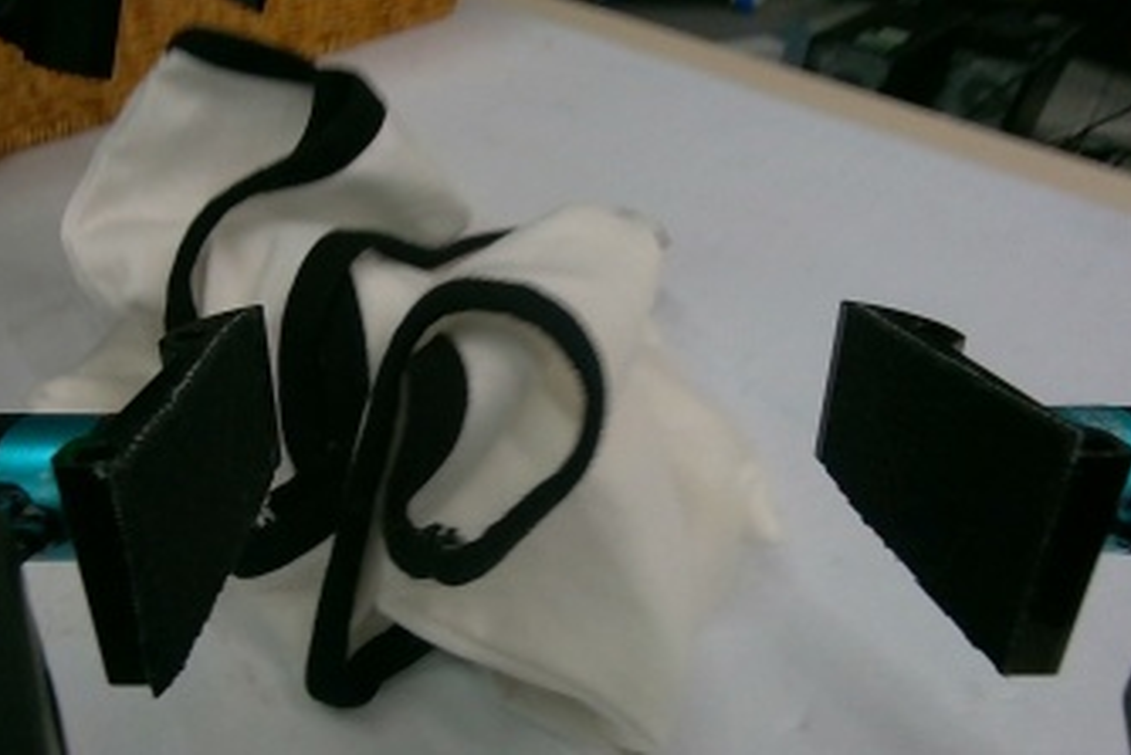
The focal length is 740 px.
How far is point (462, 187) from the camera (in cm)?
31.9
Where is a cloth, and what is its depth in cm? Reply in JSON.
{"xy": [448, 512], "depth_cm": 14.0}
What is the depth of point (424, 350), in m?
0.13
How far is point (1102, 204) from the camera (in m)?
0.30
